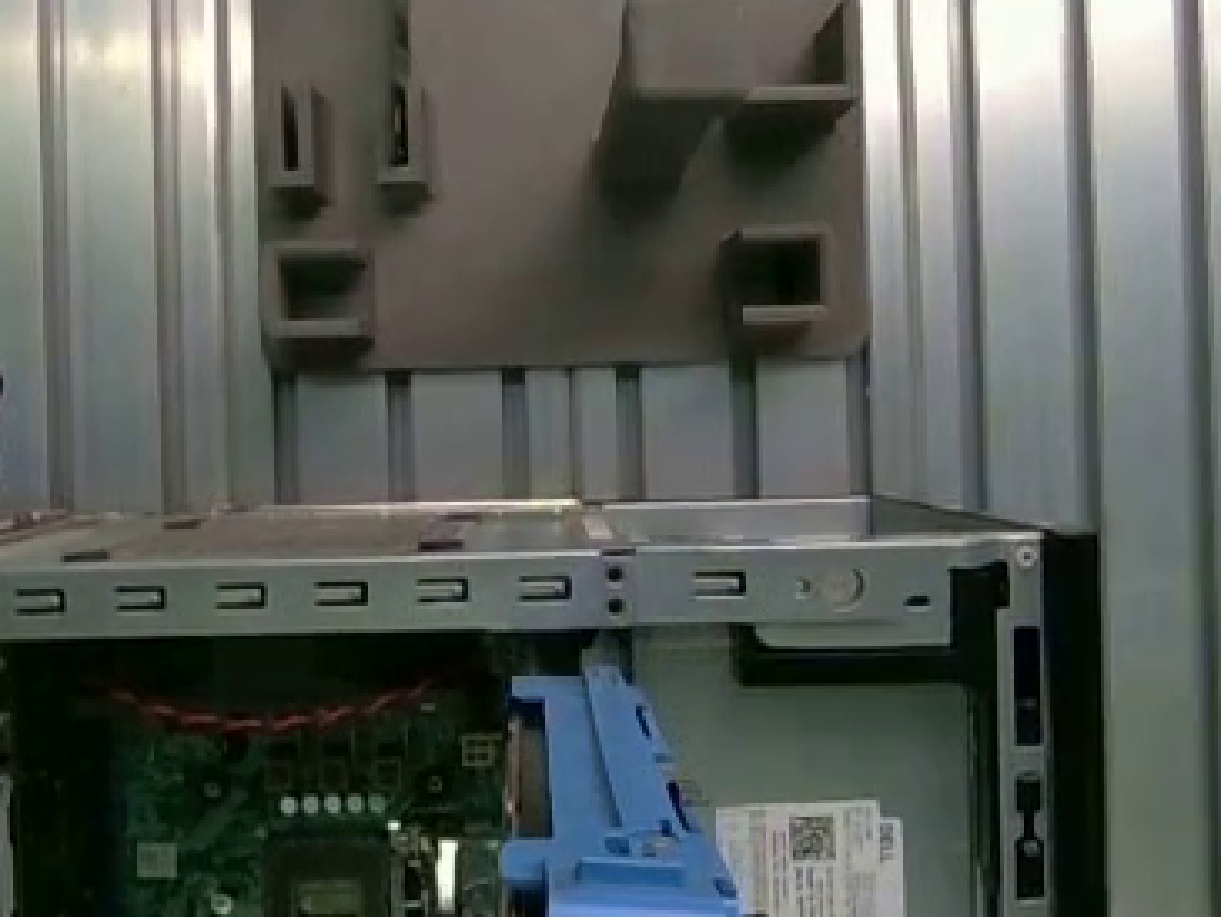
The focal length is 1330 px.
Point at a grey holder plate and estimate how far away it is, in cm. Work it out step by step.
Position in the image: (563, 125)
Endpoints: (255, 58), (853, 32)
Apparent span = √((853 - 255)² + (58 - 32)²) = 599 px
True span ≈ 20.0 cm
Distance = focal length · true span / apparent span = 1330 · 20.0 / 599 = 44.4 cm
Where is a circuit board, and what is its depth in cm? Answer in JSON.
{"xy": [182, 858], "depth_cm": 44.0}
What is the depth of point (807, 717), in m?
0.300
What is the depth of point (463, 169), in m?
0.449
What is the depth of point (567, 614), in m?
0.285
